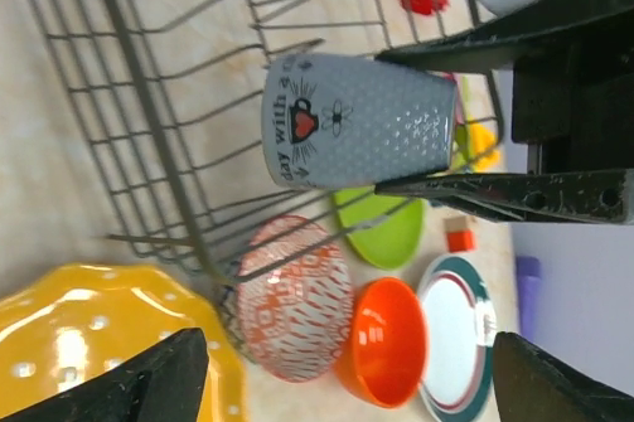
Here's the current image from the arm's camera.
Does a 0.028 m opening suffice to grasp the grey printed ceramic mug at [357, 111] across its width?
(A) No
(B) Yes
A
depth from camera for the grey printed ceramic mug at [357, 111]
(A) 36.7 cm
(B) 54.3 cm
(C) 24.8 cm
C
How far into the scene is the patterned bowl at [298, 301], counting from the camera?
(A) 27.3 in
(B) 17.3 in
B
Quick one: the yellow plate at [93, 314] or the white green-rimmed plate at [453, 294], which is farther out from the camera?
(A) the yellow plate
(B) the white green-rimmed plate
B
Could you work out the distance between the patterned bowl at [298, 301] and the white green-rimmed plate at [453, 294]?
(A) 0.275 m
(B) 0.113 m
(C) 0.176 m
A
